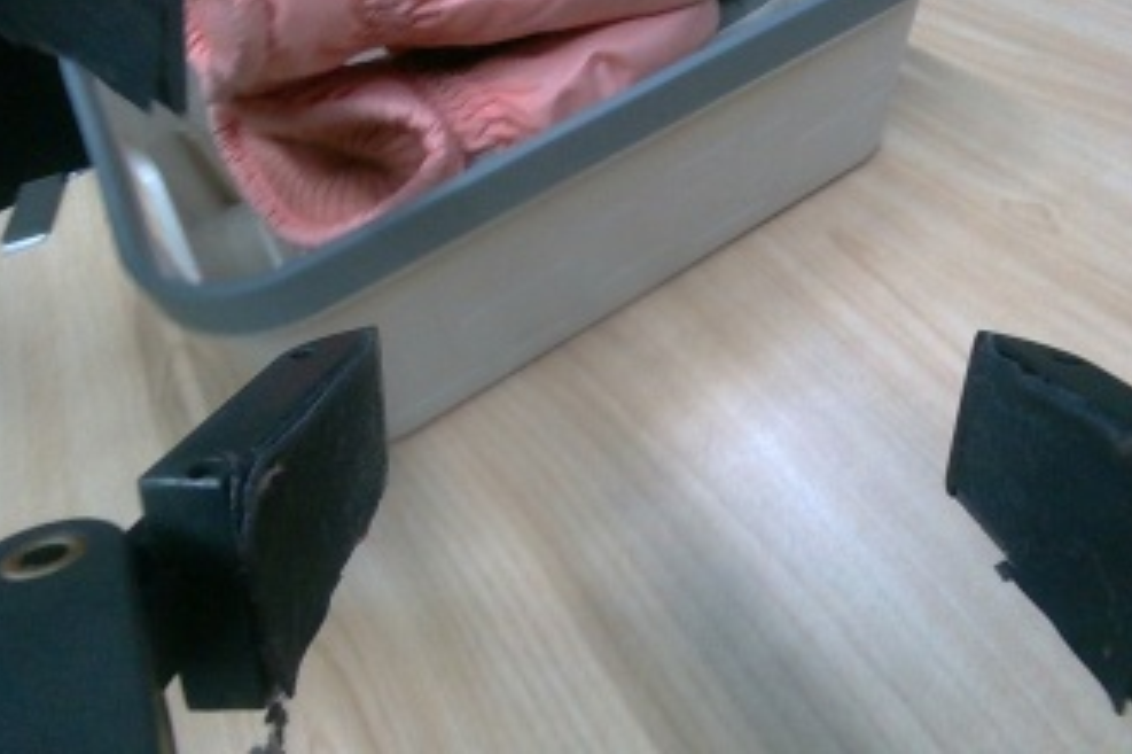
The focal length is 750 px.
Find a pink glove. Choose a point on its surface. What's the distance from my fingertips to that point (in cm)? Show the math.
Where the fingertips would meet: pixel (652, 397), depth ≈ 11.2 cm
Pink glove: pixel (338, 146), depth ≈ 20.5 cm
Forward = object depth − fingertip depth = 20.5 − 11.2 = 9.3 cm
Right of the fingertips ≈ -7.9 cm
Down from the fingertips ≈ -6.2 cm
Distance = √(forward² + right² + down²) = √(9.3² + (-7.9)² + (-6.2)²) = 13.7 cm
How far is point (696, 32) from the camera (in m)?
0.235
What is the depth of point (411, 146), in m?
0.197
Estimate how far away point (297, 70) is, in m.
0.184
